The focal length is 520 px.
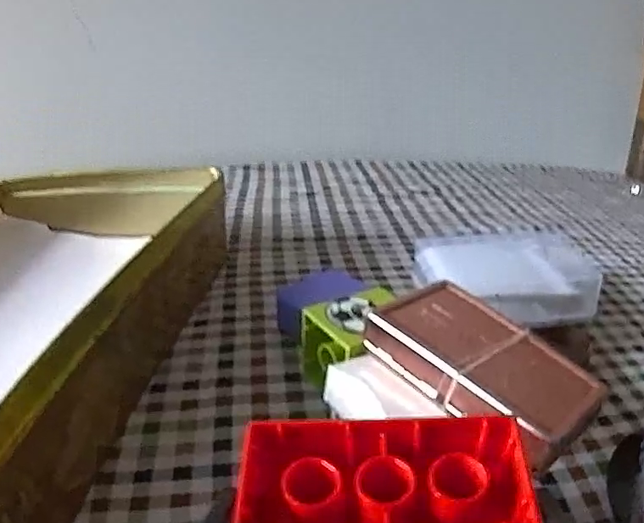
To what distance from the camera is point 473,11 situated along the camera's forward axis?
501mm

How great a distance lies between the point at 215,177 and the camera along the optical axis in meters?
0.301

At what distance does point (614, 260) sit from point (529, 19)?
1.079 feet

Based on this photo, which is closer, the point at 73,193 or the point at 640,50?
the point at 73,193

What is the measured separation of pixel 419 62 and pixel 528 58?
13.0 centimetres

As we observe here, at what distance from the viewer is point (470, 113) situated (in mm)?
550

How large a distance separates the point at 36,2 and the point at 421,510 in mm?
568

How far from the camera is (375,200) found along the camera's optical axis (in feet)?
1.376

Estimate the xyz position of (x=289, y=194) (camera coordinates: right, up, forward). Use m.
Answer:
(-0.027, 0.056, 0.430)

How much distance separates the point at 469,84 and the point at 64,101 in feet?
1.408

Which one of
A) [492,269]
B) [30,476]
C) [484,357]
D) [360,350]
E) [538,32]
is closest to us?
[30,476]

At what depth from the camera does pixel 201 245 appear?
10.22 inches

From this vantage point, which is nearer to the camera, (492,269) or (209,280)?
(492,269)

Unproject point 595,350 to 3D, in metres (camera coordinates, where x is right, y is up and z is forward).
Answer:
(0.135, -0.040, 0.228)

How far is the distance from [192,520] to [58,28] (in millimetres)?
504

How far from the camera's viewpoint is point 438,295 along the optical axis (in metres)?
0.175

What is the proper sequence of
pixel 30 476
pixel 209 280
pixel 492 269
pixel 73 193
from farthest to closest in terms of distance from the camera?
pixel 73 193
pixel 209 280
pixel 492 269
pixel 30 476

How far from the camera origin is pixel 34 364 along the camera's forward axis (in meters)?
0.126

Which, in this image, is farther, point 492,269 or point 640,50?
point 640,50

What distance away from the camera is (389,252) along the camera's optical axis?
12.83 inches

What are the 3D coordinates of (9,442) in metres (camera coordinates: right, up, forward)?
(-0.083, -0.042, 0.111)

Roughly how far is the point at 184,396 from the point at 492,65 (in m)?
0.496

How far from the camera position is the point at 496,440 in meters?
0.100
